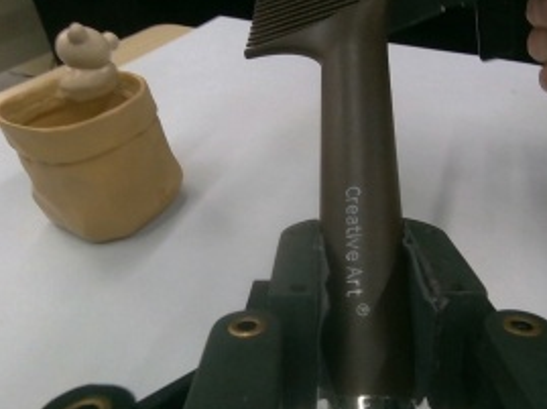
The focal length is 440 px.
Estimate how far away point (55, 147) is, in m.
0.214
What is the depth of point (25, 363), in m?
0.202
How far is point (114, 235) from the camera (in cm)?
25.8
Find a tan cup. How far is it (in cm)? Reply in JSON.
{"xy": [102, 167], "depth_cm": 23.2}
